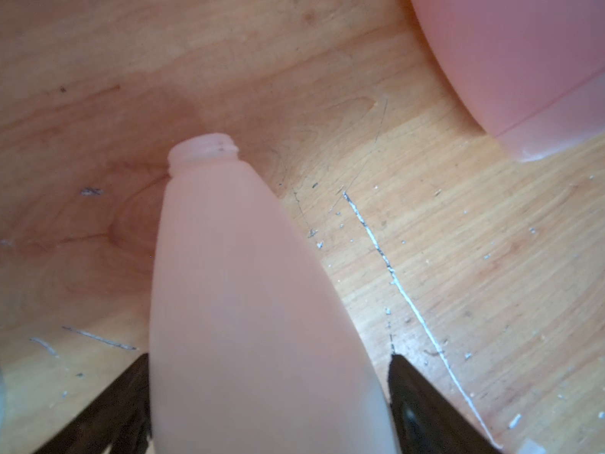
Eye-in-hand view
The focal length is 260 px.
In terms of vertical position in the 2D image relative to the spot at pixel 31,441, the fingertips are further up.
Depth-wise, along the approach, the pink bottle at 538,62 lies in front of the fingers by 4.8 centimeters.
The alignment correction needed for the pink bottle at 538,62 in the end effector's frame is 9.8 centimeters to the right and 9.4 centimeters up.
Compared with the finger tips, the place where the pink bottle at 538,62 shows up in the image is higher.
